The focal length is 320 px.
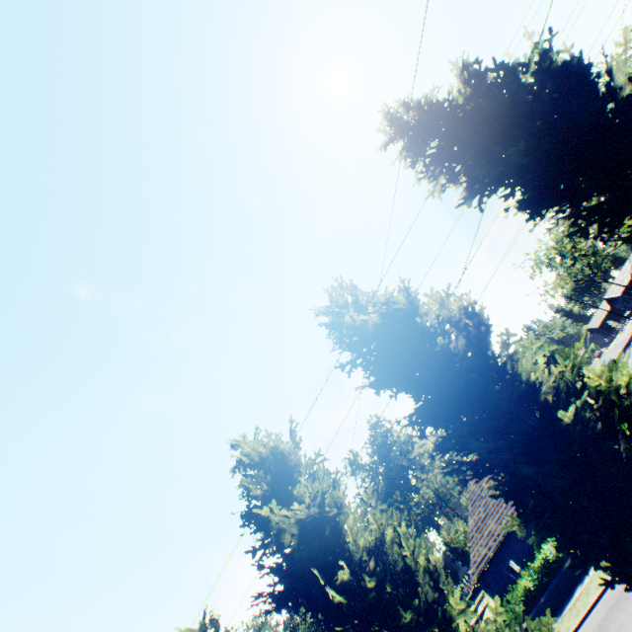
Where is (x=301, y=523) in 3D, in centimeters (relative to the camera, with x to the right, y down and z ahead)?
(-35, 504, 766)

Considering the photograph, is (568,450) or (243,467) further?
(243,467)

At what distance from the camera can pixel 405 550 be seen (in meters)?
6.82

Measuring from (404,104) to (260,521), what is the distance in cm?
1170

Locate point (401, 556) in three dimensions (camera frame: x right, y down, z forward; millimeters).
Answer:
(2006, 5648, 7422)

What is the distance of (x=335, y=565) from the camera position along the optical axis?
24.3ft

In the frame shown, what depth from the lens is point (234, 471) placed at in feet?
33.4

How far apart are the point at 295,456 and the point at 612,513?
22.8 ft

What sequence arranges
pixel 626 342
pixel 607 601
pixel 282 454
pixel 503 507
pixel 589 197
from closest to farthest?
pixel 589 197 → pixel 282 454 → pixel 607 601 → pixel 503 507 → pixel 626 342

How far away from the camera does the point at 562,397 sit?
235 inches

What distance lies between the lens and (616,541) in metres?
4.39

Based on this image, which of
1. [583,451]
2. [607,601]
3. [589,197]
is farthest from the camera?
[607,601]

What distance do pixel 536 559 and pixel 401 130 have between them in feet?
80.8

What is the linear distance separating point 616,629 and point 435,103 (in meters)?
19.5

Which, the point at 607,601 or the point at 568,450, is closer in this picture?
the point at 568,450

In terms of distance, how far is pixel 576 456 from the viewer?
5316 millimetres

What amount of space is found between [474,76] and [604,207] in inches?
167

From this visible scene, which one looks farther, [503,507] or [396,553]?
[503,507]

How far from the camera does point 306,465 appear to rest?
31.4 ft

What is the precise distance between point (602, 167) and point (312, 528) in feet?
31.6

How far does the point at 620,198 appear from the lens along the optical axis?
18.2ft

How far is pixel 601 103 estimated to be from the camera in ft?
20.0

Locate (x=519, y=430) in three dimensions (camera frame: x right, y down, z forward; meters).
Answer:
(3.24, 1.81, 5.02)
